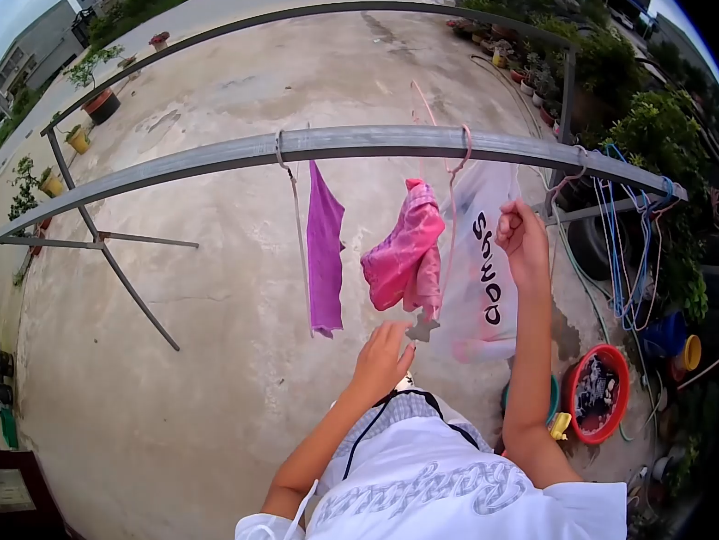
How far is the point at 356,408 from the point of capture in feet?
1.20

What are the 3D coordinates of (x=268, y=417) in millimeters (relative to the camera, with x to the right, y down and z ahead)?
(-446, 757, 1253)

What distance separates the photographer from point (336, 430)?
1.187ft

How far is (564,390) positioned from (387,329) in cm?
147.4

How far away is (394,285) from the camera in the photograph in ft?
1.84

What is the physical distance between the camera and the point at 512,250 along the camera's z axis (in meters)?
0.35

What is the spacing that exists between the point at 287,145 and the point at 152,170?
0.536ft

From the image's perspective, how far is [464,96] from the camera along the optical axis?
2.18 m

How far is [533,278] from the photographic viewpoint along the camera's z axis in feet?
0.99

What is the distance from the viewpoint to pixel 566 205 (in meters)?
1.73

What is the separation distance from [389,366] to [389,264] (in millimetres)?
226

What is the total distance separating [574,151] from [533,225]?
0.11 m

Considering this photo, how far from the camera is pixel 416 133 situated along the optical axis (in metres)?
0.24

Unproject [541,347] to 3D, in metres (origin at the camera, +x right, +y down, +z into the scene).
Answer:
(0.235, 0.097, 0.299)

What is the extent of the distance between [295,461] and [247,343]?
1.21 meters

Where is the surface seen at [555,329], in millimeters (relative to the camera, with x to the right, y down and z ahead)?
(1176, 346, 1371)

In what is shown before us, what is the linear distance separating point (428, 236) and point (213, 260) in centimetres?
153.7

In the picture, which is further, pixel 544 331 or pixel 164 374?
pixel 164 374

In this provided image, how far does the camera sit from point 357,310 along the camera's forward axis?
56.91 inches
